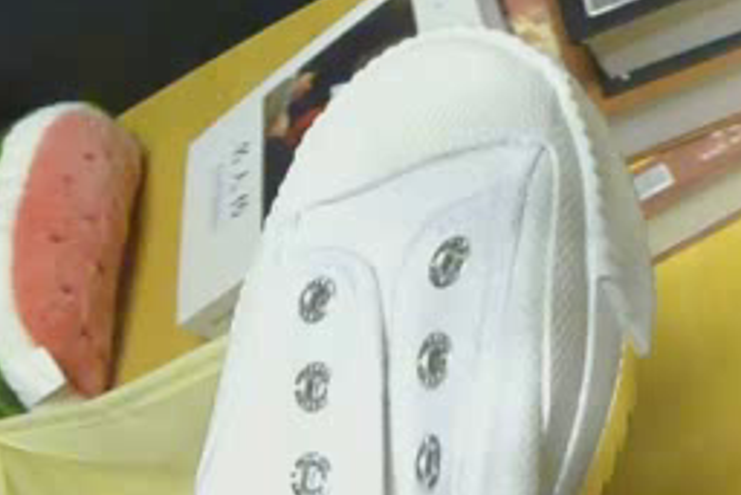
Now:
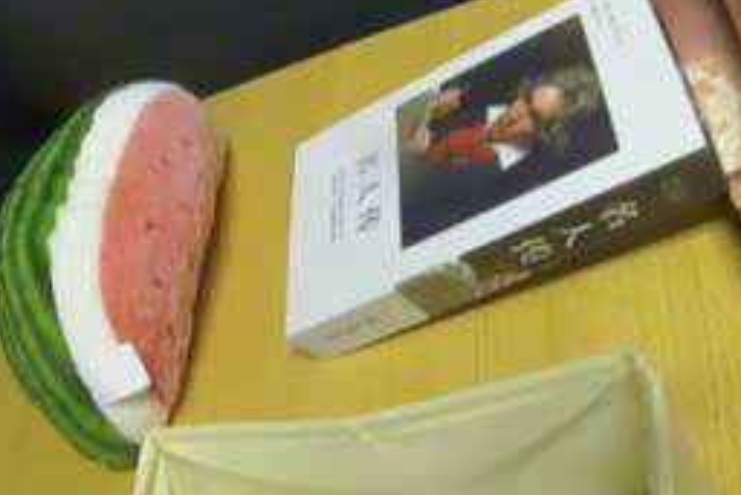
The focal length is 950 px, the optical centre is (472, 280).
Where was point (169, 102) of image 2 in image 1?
[72, 121]
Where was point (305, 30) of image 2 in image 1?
[204, 34]
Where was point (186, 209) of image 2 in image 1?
[90, 218]
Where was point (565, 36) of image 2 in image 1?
[397, 7]
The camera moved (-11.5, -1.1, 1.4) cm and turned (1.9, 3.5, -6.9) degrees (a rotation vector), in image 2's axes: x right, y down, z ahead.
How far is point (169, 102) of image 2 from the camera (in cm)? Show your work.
Match in image 1: (72, 121)
Lens distortion: too large to triangulate
Estimated depth ~ 65.2 cm
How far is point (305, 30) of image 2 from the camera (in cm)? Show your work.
Match in image 1: (204, 34)
Lens distortion: too large to triangulate
Estimated depth ~ 83.2 cm
